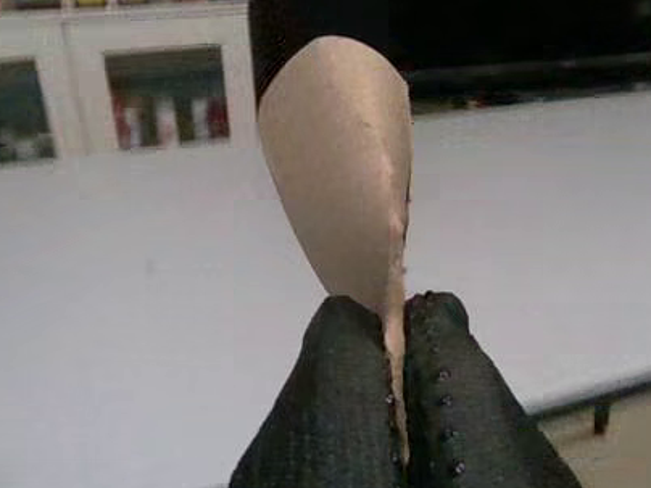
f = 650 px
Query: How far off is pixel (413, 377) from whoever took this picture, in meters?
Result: Maybe 0.077 m.
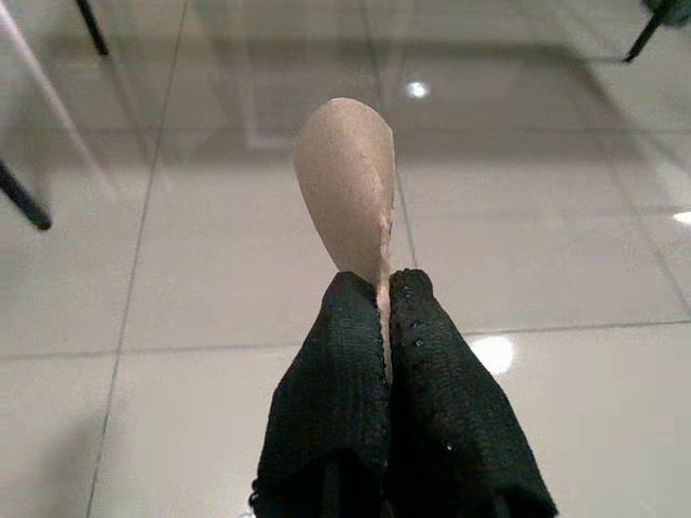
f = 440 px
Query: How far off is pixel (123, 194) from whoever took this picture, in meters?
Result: Maybe 0.933 m.
